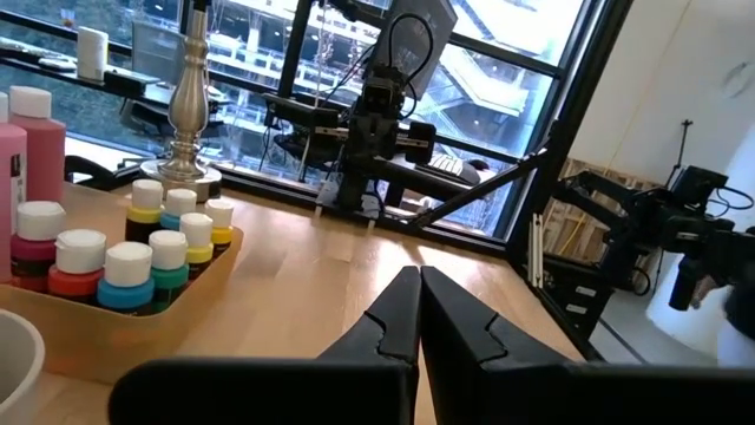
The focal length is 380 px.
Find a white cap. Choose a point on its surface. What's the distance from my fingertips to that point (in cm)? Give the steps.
Where the fingertips would meet: pixel (416, 283), depth ≈ 11.0 cm
White cap: pixel (130, 255), depth ≈ 25.5 cm
Forward = object depth − fingertip depth = 25.5 − 11.0 = 14.5 cm
Right of the fingertips ≈ -17.9 cm
Down from the fingertips ≈ 0.7 cm
Distance = √(forward² + right² + down²) = √(14.5² + (-17.9)² + 0.7²) = 23.0 cm
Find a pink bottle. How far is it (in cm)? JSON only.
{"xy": [30, 99], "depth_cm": 33.6}
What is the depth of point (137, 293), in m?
0.260
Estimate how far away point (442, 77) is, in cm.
335.5
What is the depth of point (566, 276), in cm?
81.0
